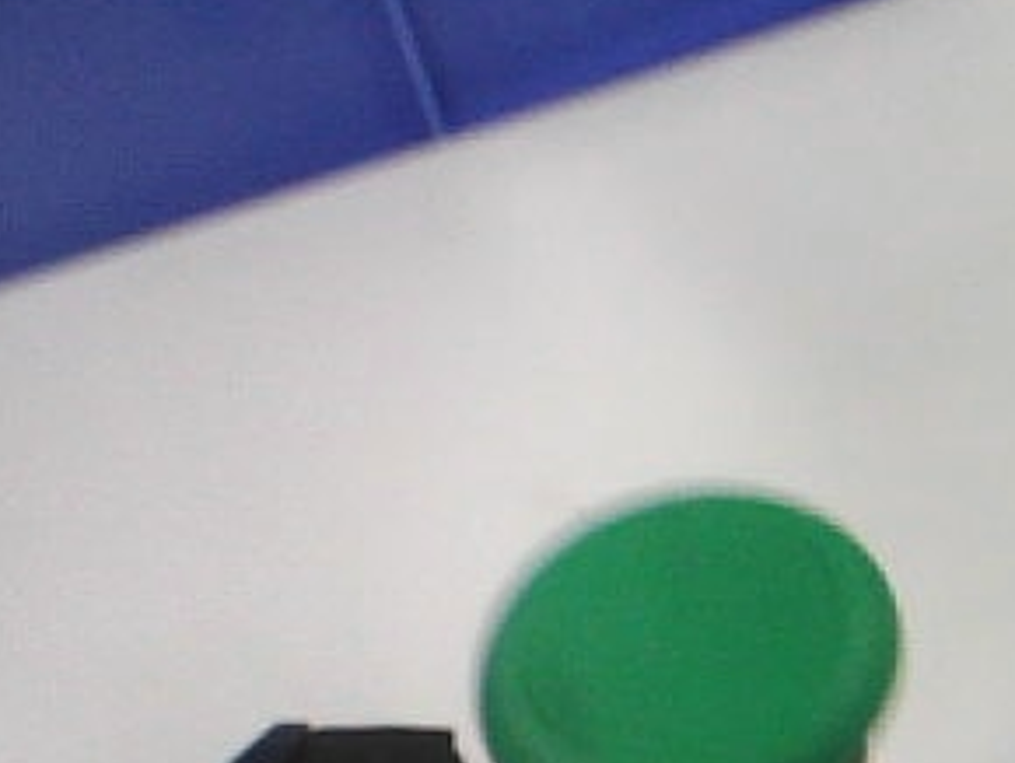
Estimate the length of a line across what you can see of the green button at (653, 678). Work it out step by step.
Real size ≈ 3.8 cm
Opposite edges: (488, 734), (890, 600)
Apparent size = sqrt((890 - 488)^2 + (734 - 600)^2) = 424 px
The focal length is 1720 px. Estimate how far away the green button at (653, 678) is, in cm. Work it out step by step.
Distance = focal length * real size / apparent size = 1720 * 3.8 / 424 = 15.4 cm
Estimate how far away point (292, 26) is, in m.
0.336
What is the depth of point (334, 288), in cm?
31.5
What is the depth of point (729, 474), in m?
0.263
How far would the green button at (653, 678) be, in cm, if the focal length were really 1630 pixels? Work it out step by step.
Distance = focal length * real size / apparent size = 1630 * 3.8 / 424 = 14.6 cm
